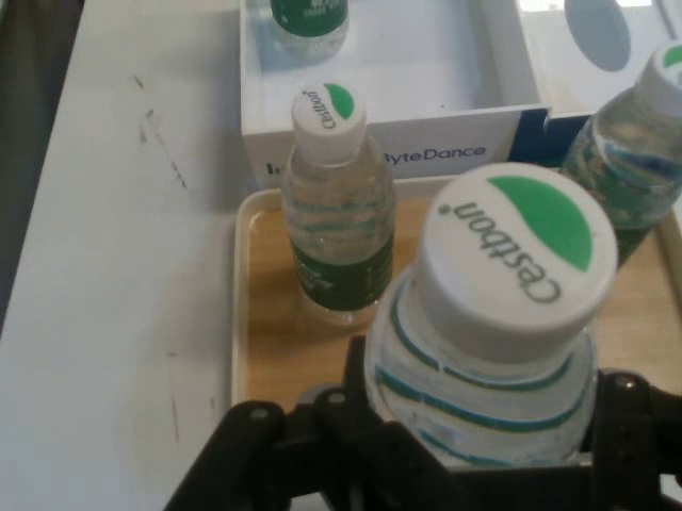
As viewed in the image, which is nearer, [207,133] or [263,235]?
[263,235]

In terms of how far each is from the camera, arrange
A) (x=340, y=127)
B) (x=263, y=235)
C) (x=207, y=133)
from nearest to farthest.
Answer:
(x=340, y=127)
(x=263, y=235)
(x=207, y=133)

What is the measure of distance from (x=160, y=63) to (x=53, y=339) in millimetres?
246

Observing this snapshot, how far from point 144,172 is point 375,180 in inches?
9.86

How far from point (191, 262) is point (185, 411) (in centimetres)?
10.6

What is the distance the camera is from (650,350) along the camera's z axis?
1.356 feet

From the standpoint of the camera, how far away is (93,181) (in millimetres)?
493

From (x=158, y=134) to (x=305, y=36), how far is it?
0.455 feet

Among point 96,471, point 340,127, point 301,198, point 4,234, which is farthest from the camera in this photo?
point 4,234

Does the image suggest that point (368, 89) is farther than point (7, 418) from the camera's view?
Yes

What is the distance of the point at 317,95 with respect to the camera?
27.7 cm

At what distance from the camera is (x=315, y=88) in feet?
0.916

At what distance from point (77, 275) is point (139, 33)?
231 millimetres

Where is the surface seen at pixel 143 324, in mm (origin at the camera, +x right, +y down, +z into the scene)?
(-134, 47, 438)

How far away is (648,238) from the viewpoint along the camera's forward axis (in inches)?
17.71

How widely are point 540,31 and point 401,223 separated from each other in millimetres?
165

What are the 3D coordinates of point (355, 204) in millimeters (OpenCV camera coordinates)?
(7, -24, 311)

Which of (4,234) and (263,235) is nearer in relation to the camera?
(263,235)

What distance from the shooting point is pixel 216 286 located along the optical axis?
0.448 metres

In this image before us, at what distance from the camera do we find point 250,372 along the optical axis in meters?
0.418

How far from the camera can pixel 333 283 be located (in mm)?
368

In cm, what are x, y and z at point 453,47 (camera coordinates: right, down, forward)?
(9.2, -17.2, 53.5)

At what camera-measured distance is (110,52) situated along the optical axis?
55.2 cm
